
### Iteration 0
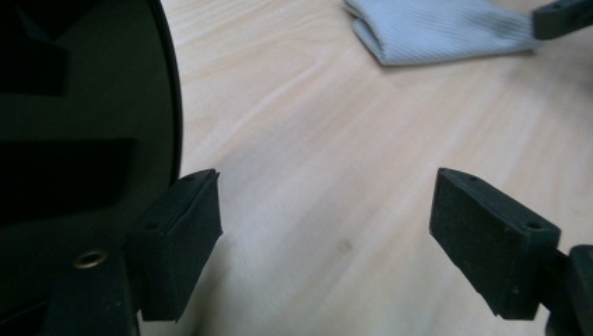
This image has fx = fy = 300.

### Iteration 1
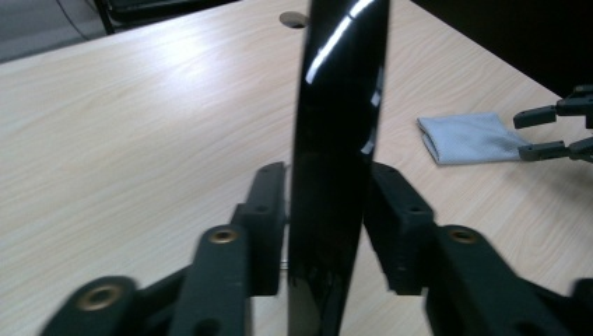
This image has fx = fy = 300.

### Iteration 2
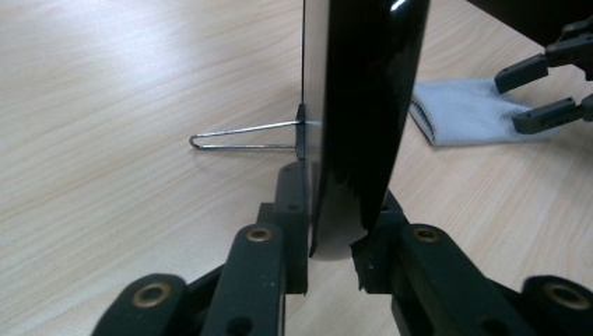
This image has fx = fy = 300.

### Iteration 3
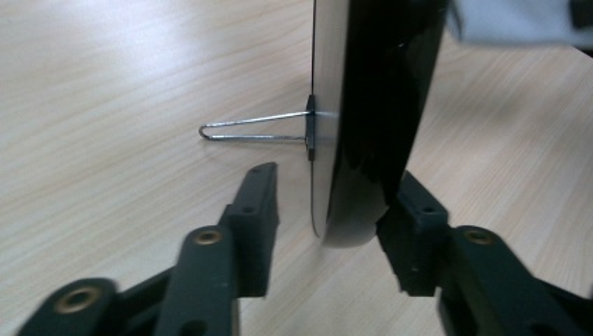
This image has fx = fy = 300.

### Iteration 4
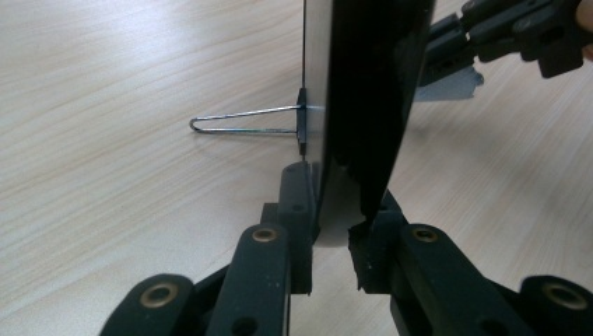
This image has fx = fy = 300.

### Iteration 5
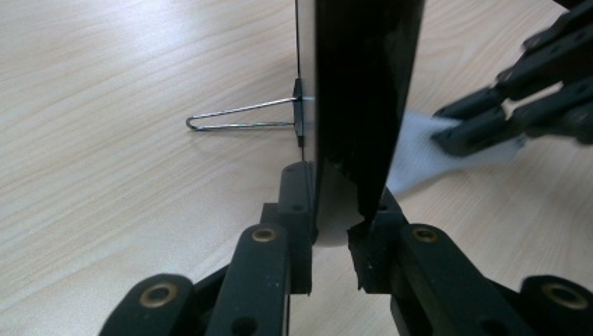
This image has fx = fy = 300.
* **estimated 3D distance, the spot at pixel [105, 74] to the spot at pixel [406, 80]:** 225 mm.
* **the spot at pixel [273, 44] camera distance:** 251 mm.
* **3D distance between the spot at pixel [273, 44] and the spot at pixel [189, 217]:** 158 mm.
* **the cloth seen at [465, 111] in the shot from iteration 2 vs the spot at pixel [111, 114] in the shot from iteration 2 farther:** The cloth seen at [465, 111] in the shot from iteration 2.
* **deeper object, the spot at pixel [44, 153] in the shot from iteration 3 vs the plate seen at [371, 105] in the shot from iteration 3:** The spot at pixel [44, 153] in the shot from iteration 3.
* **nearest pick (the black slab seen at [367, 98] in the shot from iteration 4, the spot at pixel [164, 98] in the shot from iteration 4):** The black slab seen at [367, 98] in the shot from iteration 4.
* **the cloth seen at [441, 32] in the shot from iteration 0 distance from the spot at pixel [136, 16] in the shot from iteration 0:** 186 mm.
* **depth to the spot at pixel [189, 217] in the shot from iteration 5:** 172 mm.
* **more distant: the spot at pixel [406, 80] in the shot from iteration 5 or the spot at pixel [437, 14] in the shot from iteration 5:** The spot at pixel [437, 14] in the shot from iteration 5.
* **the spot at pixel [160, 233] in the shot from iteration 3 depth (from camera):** 163 mm.
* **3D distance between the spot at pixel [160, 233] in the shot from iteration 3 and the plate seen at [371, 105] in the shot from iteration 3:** 146 mm.
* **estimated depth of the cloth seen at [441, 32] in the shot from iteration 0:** 197 mm.
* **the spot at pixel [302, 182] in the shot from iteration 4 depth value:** 94 mm.
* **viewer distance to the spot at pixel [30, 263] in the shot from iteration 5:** 148 mm.
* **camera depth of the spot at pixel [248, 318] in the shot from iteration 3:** 148 mm.
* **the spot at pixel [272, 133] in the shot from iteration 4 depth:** 211 mm.
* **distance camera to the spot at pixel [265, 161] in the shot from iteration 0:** 143 mm.
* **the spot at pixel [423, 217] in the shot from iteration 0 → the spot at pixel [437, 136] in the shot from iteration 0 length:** 53 mm.
